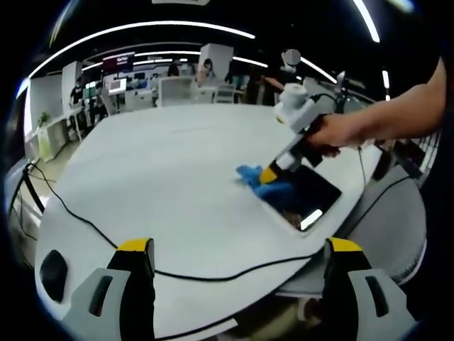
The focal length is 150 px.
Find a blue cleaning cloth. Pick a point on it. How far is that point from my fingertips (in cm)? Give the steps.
Where the fingertips would meet: at (232, 232), depth ~ 12.4 cm
Blue cleaning cloth: at (278, 193), depth ~ 29.1 cm
Ahead = object depth - fingertip depth = 29.1 - 12.4 = 16.7 cm
Right of the fingertips ~ 8.9 cm
Down from the fingertips ~ -1.1 cm
Straight-line distance = sqrt(ahead**2 + right**2 + down**2) = sqrt(16.7**2 + 8.9**2 + (-1.1)**2) = 19.0 cm
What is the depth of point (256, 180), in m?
0.310
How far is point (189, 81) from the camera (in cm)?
155.0
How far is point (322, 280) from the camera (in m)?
0.159
